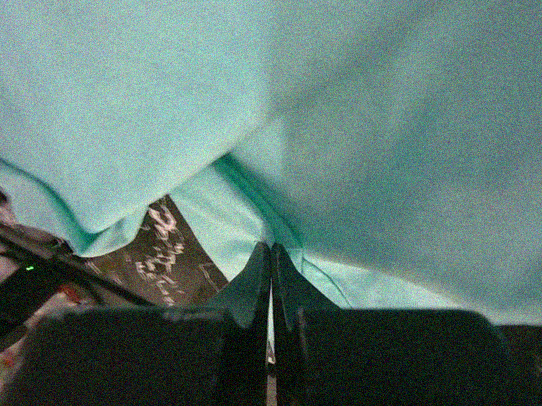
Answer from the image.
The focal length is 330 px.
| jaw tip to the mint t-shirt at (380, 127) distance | 7.2 cm |
